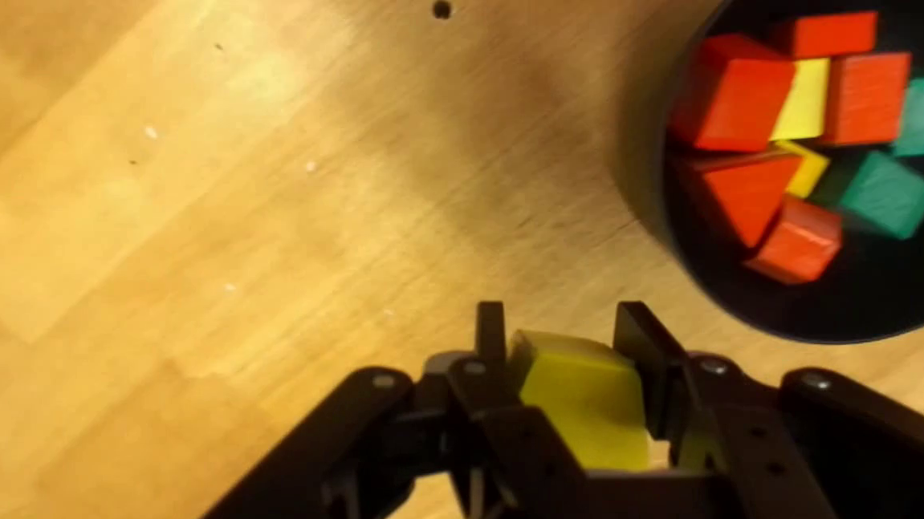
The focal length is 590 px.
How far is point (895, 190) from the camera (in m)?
0.267
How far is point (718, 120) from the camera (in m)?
0.257
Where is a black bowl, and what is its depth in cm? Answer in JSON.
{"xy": [894, 283], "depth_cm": 26.3}
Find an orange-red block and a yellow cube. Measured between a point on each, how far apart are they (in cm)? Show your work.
Orange-red block: at (730, 101), depth: about 25.4 cm
Yellow cube: at (801, 119), depth: about 26.4 cm
Gap in the image plane: about 3.7 cm
Depth gap = 26.4 - 25.4 = 1.0 cm
Straight-line distance = sqrt(gap in the image plane^2 + depth gap^2) = sqrt(3.7^2 + 1.0^2) = 3.8 cm
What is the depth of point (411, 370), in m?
0.343
